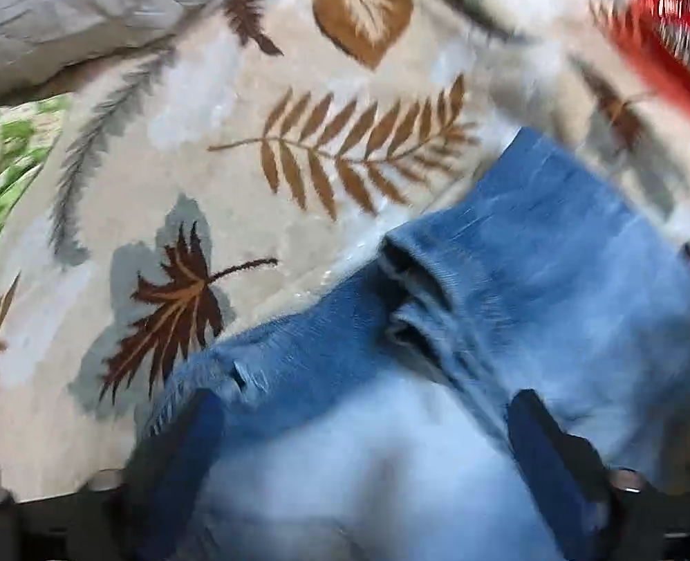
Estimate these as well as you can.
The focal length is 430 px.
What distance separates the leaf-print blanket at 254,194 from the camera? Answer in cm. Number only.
26.7

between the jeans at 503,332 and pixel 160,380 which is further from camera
pixel 160,380

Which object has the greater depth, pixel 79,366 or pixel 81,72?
pixel 81,72

